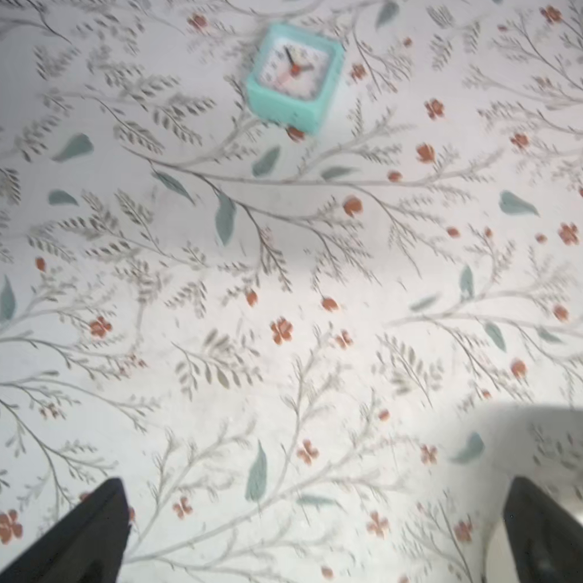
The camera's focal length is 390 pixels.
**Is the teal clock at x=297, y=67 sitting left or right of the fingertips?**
Left.

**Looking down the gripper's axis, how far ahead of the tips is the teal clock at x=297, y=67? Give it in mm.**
267 mm.

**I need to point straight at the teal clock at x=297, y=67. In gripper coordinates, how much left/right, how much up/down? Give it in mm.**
12 mm to the left, 90 mm up.

